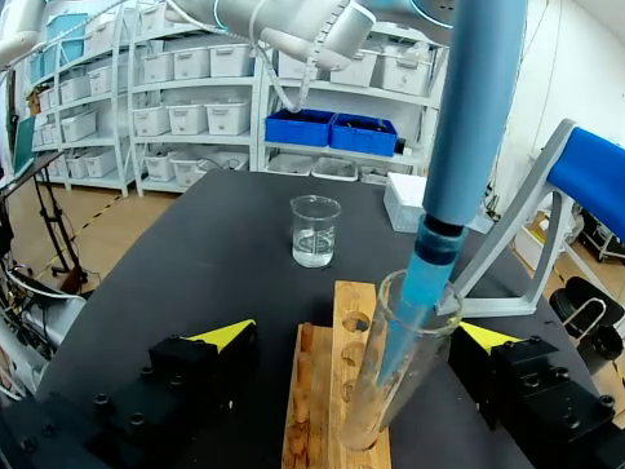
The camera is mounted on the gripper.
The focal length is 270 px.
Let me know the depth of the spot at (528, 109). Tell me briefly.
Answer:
173.0cm or so.
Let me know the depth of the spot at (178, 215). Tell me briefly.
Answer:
46.8cm or so.
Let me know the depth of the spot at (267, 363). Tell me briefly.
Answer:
25.2cm or so.
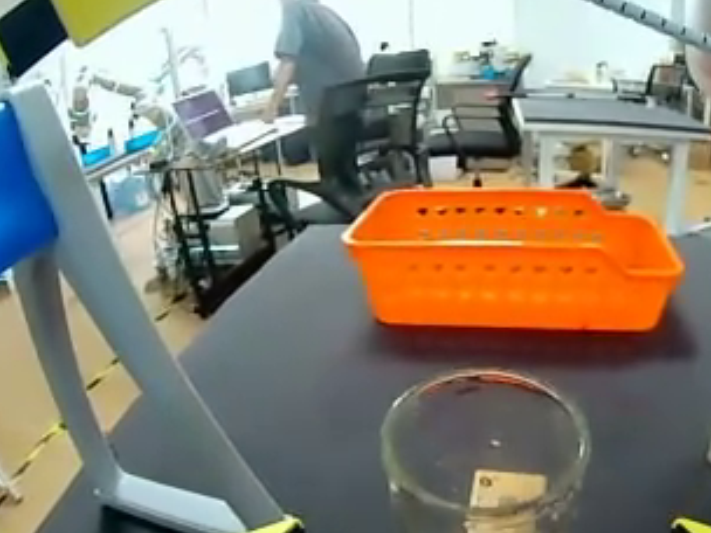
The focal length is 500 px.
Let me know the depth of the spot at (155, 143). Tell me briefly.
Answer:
283.2cm or so.
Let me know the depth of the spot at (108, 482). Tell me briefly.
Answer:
30.0cm or so.
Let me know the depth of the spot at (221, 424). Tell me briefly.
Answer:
37.8cm or so.
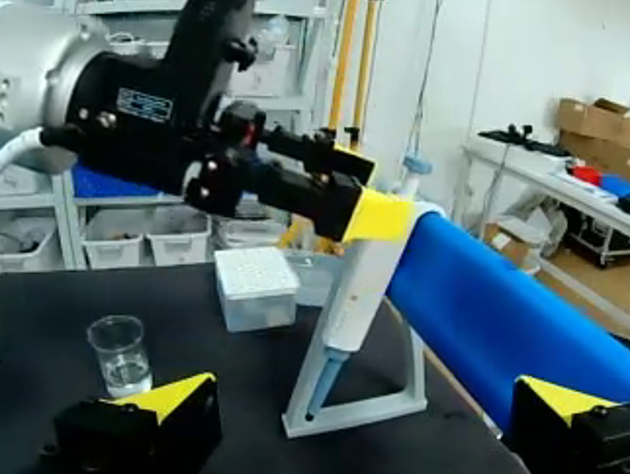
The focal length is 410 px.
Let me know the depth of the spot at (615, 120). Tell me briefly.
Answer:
254.9cm or so.
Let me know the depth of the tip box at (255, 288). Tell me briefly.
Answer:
55.5cm or so.
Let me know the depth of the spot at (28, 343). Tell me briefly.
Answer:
47.3cm or so.
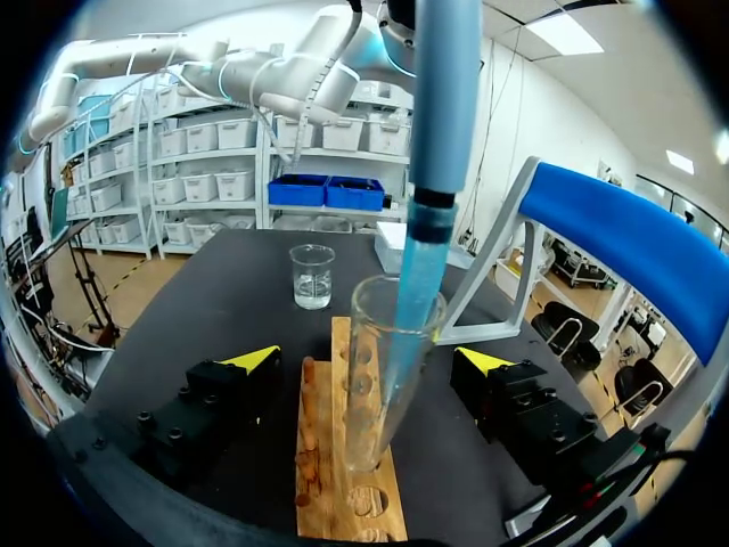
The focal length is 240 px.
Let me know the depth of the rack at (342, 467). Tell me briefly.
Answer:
10.2cm or so.
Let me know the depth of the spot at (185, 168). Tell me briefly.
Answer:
171.7cm or so.
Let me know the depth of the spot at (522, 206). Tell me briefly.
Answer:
22.5cm or so.
